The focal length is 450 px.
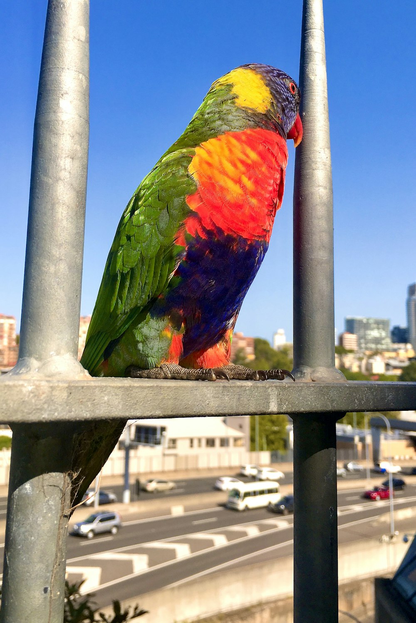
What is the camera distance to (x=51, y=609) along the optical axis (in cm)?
200

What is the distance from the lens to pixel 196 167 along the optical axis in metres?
3.08

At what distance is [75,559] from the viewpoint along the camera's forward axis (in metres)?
17.0

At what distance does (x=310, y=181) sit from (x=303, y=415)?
1.92 m

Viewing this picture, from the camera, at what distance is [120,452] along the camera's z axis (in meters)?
31.8

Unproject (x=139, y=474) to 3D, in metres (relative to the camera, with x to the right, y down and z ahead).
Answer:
(-4.75, 11.37, 31.09)

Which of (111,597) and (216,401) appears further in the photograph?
(111,597)

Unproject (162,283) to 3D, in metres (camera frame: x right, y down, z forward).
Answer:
(-0.31, -0.20, 3.08)

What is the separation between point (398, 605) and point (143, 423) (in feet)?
71.2

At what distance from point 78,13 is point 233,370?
2559 mm

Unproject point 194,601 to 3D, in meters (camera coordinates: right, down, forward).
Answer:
(-0.33, 7.01, 10.80)

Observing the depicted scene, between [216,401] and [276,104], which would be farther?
[276,104]

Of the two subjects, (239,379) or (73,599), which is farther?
(73,599)

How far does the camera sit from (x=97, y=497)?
906 inches

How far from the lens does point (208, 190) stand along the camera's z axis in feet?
9.85

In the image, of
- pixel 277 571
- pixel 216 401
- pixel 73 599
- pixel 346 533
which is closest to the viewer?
pixel 216 401

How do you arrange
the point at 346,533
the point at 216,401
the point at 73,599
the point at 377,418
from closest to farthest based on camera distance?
1. the point at 216,401
2. the point at 73,599
3. the point at 377,418
4. the point at 346,533

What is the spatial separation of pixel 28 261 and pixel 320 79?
306cm

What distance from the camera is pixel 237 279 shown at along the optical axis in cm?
327

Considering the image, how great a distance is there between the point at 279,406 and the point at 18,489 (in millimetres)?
1448

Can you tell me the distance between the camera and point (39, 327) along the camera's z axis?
2.11 m

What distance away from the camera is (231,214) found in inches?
119

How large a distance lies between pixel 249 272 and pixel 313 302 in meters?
0.68
